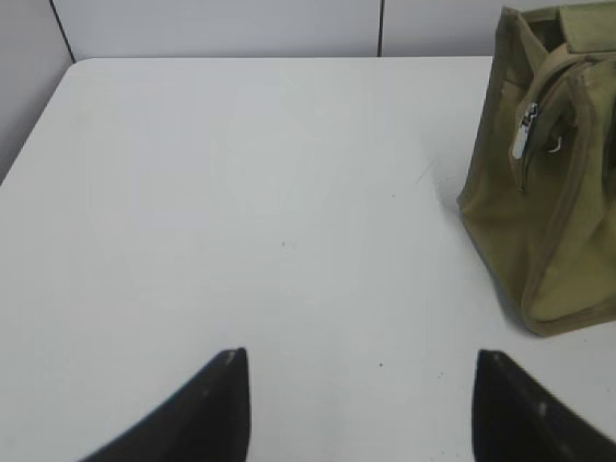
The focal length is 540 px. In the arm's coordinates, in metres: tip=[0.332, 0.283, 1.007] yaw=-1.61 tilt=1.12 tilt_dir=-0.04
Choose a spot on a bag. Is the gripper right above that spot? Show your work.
Bag: pixel (597, 175)
Going straight down, the gripper lands: below the image
Offset right in the image ≈ 0.144 m
Offset up in the image ≈ 0.191 m
Image right, in the arm's axes = (cos(yaw), sin(yaw)) = (cos(-1.61), sin(-1.61)) = (-0.039, -0.999)
Image up, in the arm's axes = (-sin(yaw), cos(yaw)) = (0.999, -0.039)
Move = offset right · image right + offset up · image up = 0.144 · (-0.039, -0.999) + 0.191 · (0.999, -0.039) = (0.185, -0.151) m
New position = tip + move = (0.332, 0.283) + (0.185, -0.151) = (0.517, 0.132) m
Length of the move = √(0.185² + (-0.151)²) = 0.239 m
Lined up (within 0.02 m)? 0.239 ≥ 0.02, so no
